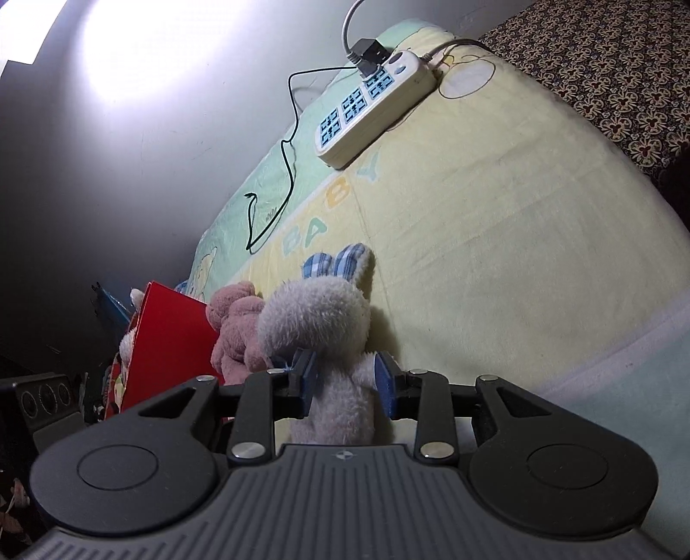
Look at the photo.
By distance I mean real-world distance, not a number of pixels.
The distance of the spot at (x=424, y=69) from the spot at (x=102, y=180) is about 0.814m.
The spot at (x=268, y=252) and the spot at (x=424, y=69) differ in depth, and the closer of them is the spot at (x=424, y=69).
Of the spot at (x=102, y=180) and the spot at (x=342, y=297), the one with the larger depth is the spot at (x=102, y=180).
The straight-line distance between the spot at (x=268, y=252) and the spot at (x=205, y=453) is 0.396m.
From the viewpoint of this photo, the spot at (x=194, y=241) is 0.851m away.
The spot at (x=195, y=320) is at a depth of 0.386m.
